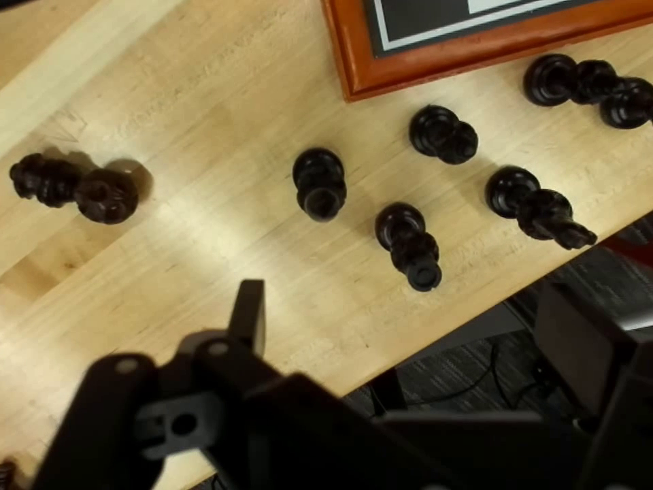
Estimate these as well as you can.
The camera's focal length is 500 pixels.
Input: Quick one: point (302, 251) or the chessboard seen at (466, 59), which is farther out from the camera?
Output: Point (302, 251).
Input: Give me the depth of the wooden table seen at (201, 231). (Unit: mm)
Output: 313 mm.
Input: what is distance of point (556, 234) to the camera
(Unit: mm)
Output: 228 mm.
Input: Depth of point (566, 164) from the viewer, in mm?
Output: 302 mm.
